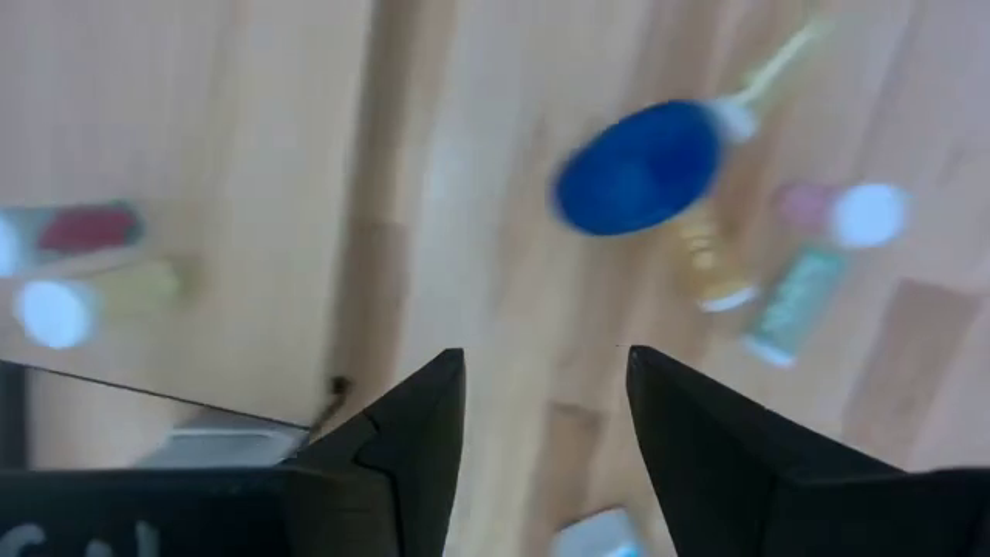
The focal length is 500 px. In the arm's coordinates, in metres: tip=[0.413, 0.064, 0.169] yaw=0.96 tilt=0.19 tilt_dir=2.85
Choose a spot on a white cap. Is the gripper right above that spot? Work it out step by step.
White cap: at (56, 310)
Spot straight below the gripper: (538, 264)
Gap right in the picture ≈ -0.181 m
Gap up in the picture ≈ -0.002 m
Picture right, in the arm's axes = (cos(yaw), sin(yaw)) = (cos(0.96), sin(0.96)) = (0.574, 0.819)
Picture up, in the arm's axes = (-sin(yaw), cos(yaw)) = (-0.819, 0.574)
Move = gap right × picture right + gap up × picture up = -0.181 × (0.574, 0.819) + (-0.002) × (-0.819, 0.574) = (-0.102, -0.149) m
New position = tip + move = (0.413, 0.064) + (-0.102, -0.149) = (0.311, -0.085) m
Length of the move = √((-0.102)² + (-0.149)²) = 0.181 m
Lined up (within 0.02 m)? 0.181 ≥ 0.02, so no
